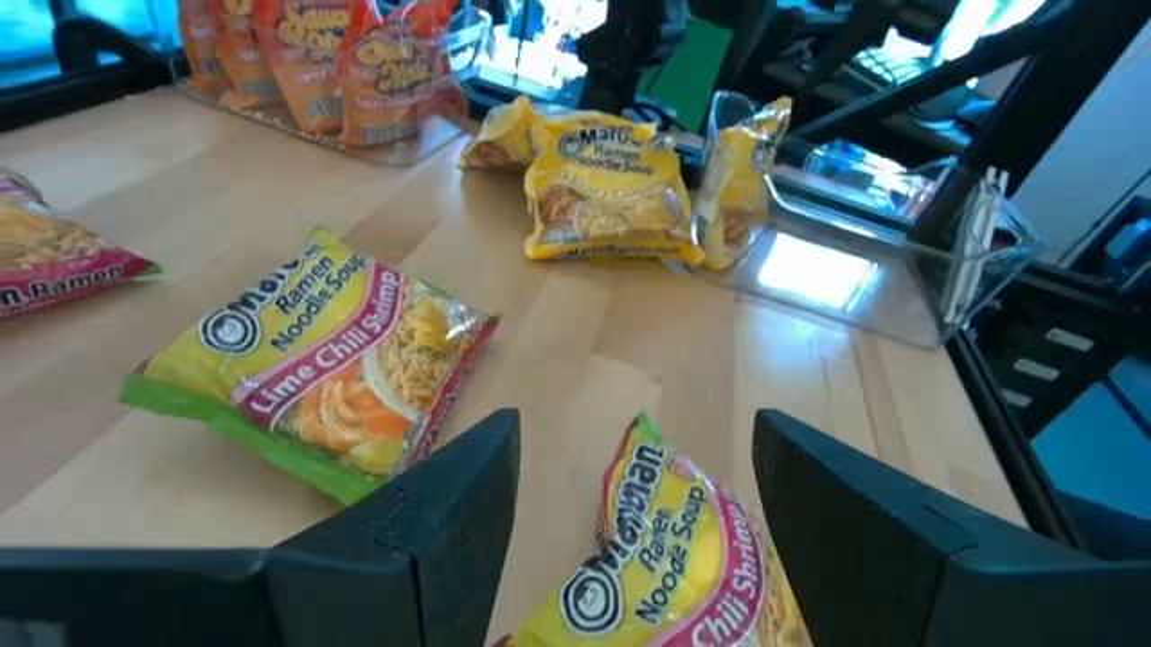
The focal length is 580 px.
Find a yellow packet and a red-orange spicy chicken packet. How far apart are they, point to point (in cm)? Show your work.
Yellow packet: pixel (608, 207), depth ≈ 43.9 cm
Red-orange spicy chicken packet: pixel (301, 26), depth ≈ 47.0 cm
Gap across the image ≈ 29.3 cm
Depth gap = 47.0 - 43.9 = 3.1 cm
Straight-line distance = √(gap across the image² + depth gap²) = √(29.3² + 3.1²) = 29.5 cm
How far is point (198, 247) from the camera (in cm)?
35.6
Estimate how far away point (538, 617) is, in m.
0.186
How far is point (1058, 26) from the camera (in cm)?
46.3
